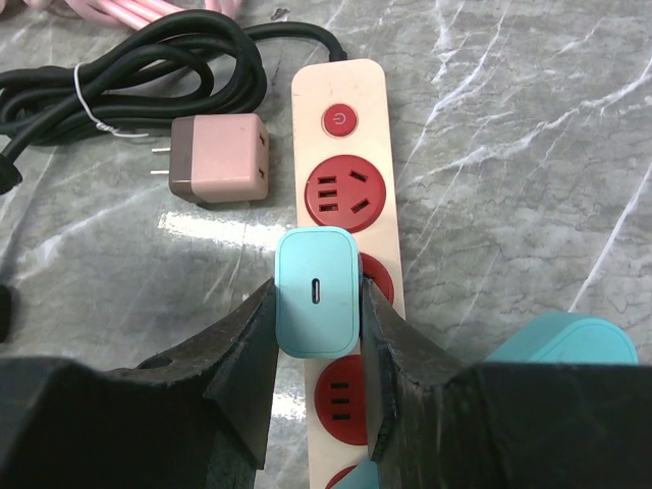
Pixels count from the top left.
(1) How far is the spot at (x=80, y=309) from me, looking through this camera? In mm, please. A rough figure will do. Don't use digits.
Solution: two hundred twenty-one millimetres
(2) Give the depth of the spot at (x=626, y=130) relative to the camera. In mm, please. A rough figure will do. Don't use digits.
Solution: two hundred millimetres
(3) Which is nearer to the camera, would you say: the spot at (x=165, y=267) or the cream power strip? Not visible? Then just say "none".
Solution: the cream power strip
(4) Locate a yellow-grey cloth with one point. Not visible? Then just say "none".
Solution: none
